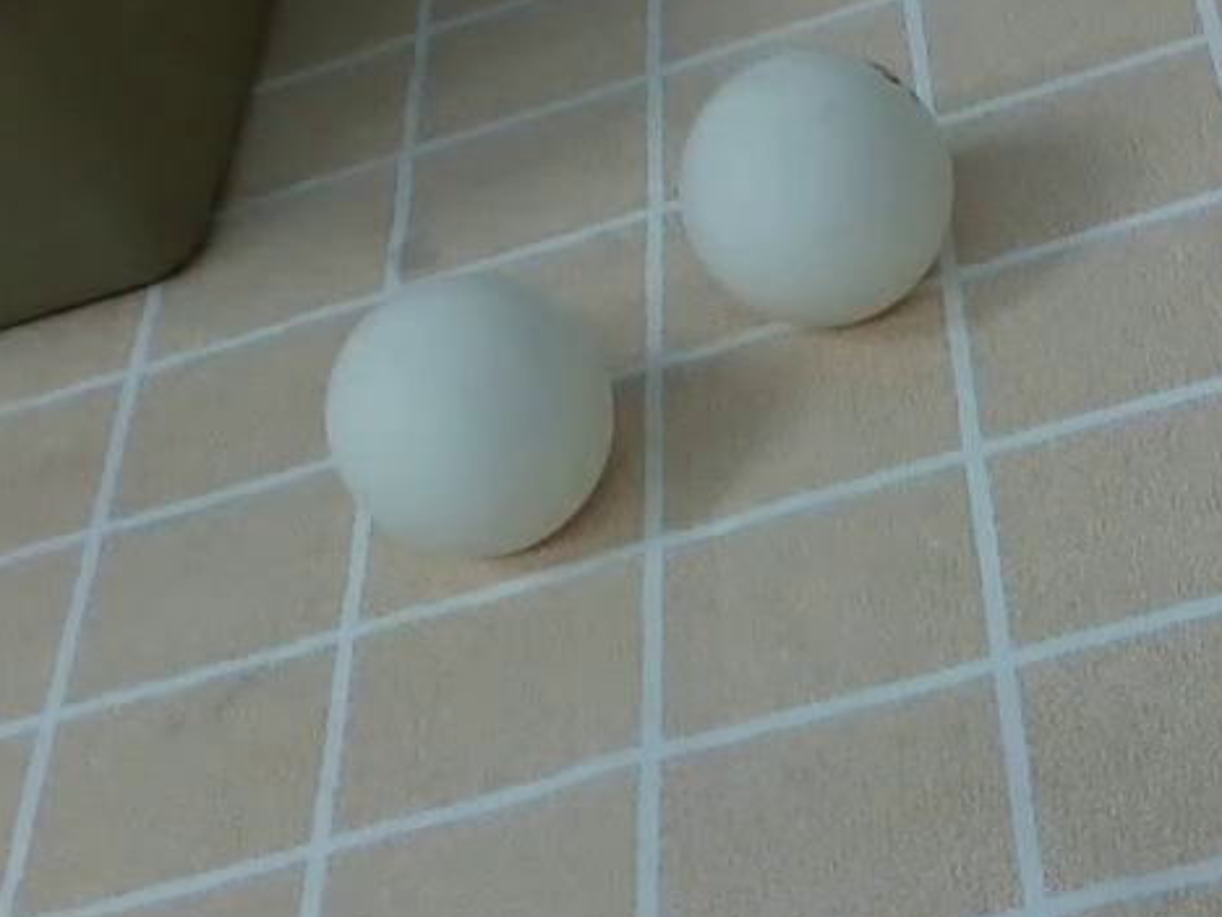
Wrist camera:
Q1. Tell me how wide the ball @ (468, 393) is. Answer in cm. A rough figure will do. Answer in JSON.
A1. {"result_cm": 4}

